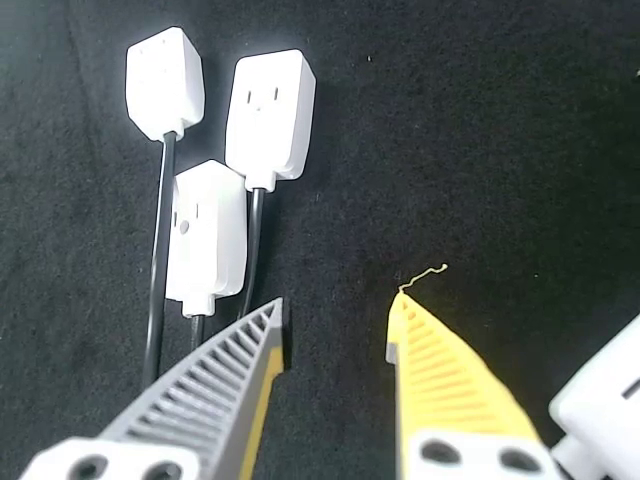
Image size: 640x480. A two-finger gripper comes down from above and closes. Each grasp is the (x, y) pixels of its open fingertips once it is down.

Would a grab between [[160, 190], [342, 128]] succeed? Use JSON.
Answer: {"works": true}

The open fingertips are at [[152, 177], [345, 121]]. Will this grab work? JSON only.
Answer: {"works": true}

